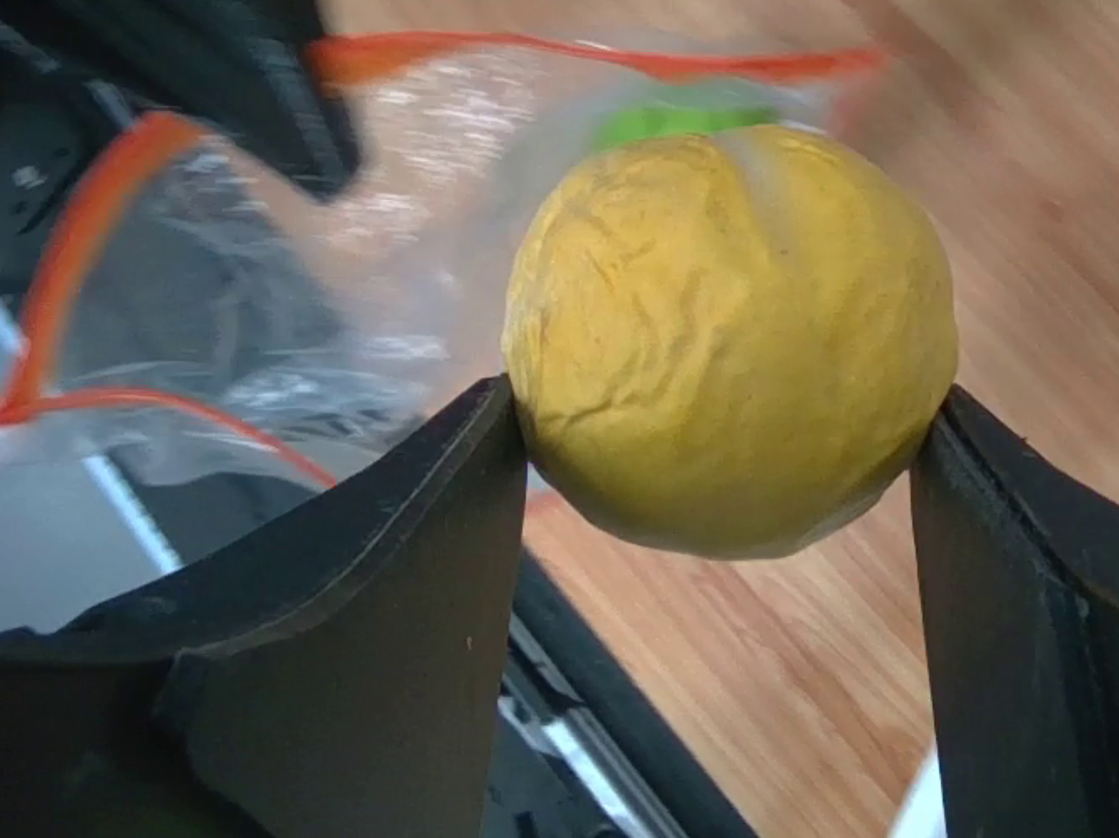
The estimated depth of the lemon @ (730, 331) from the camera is 0.120 metres.
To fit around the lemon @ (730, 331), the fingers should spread 0.055 metres.
